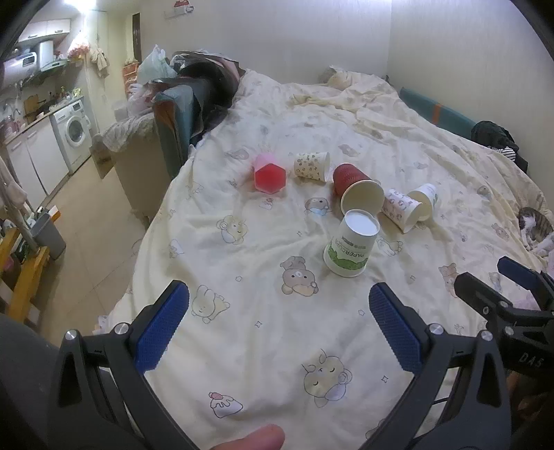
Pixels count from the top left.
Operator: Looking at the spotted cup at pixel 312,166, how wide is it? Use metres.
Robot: Roughly 0.074 metres.
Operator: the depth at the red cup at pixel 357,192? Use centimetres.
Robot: Roughly 35.6 centimetres.
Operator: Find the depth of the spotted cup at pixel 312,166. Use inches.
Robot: Roughly 17.3 inches.
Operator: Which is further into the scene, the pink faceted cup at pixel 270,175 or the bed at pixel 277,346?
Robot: The pink faceted cup.
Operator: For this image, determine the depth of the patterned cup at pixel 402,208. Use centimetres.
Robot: Roughly 34.5 centimetres.
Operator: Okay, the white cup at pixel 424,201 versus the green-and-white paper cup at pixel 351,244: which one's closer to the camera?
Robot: The green-and-white paper cup.
